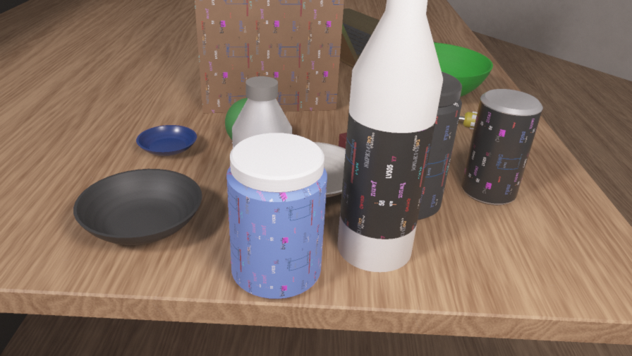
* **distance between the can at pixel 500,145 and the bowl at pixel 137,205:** 40.2 cm
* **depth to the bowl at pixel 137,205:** 57.3 cm
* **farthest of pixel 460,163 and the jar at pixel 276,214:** Pixel 460,163
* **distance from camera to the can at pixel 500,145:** 57.1 cm
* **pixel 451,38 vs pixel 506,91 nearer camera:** Pixel 506,91
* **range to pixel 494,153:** 57.8 cm
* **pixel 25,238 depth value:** 52.4 cm
